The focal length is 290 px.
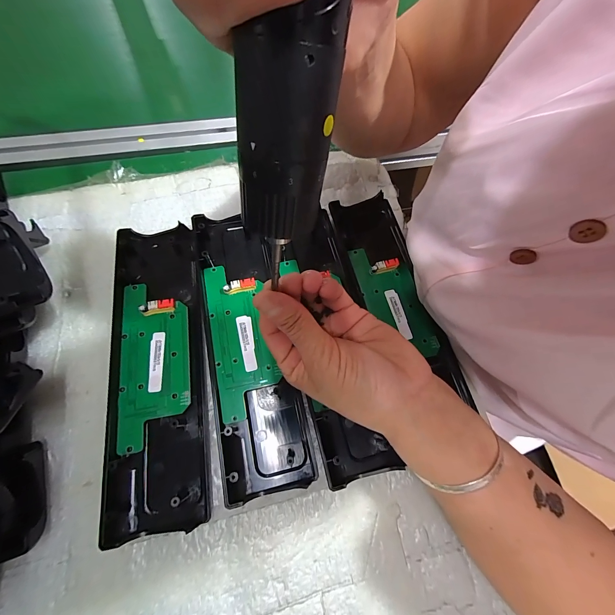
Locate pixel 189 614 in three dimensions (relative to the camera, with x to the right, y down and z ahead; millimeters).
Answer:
(-80, 206, 195)

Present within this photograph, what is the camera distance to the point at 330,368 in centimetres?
15.7

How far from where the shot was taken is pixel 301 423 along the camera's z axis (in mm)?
239

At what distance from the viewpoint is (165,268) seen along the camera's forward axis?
0.925 ft

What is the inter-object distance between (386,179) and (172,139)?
0.261m

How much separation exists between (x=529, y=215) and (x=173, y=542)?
0.986 feet

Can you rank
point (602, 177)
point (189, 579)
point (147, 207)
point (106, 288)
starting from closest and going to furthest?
point (602, 177)
point (189, 579)
point (106, 288)
point (147, 207)

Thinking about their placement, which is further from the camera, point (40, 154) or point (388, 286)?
point (40, 154)

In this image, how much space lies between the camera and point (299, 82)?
85mm

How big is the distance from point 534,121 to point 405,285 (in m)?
0.162

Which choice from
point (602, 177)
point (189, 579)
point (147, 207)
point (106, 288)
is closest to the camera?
point (602, 177)

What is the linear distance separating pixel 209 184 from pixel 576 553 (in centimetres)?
40.6

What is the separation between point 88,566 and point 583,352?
0.322 meters

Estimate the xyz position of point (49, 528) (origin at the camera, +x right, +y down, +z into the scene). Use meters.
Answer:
(-0.184, 0.158, 0.207)

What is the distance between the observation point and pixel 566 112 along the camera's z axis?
0.116m

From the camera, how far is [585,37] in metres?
0.122

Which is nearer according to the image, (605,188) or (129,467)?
(605,188)

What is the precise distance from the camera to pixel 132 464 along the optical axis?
0.715 feet

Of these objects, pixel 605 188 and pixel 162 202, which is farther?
pixel 162 202

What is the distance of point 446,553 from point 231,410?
0.631 ft

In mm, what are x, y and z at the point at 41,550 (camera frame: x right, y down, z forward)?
(-185, 169, 202)

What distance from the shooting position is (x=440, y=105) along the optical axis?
23.5cm

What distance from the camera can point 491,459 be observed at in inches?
6.61
